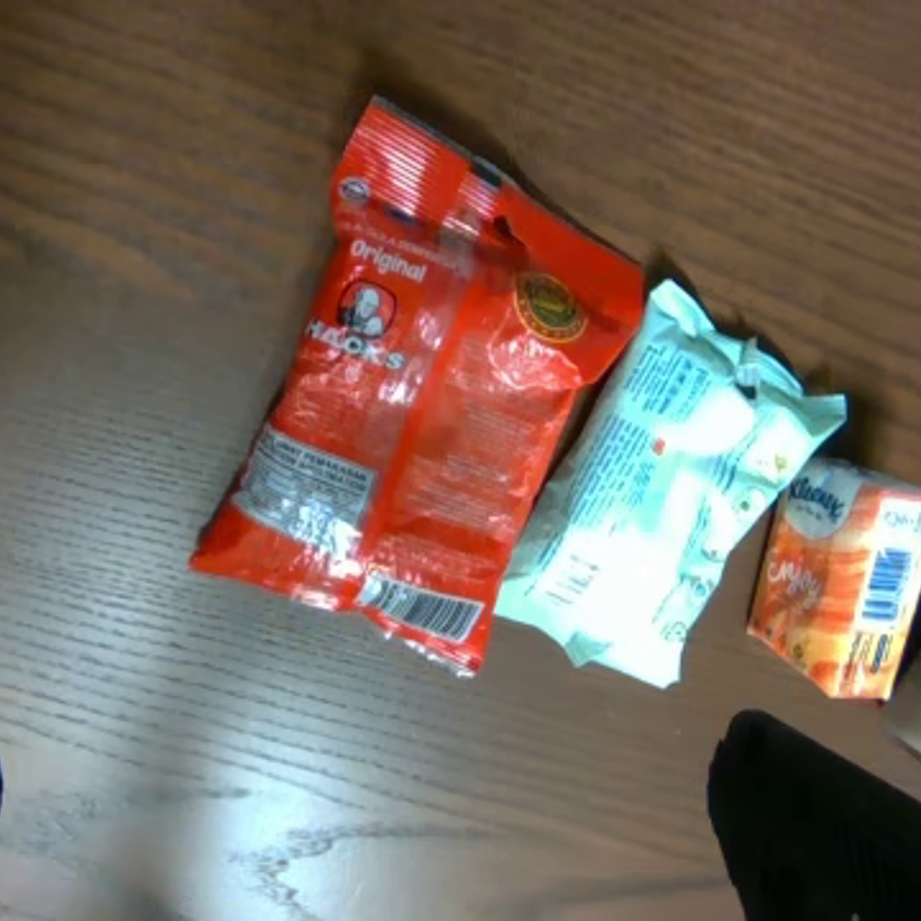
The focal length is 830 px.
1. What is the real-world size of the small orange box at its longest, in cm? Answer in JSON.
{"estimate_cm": 7.3}
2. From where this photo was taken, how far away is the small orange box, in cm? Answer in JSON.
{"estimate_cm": 27.2}
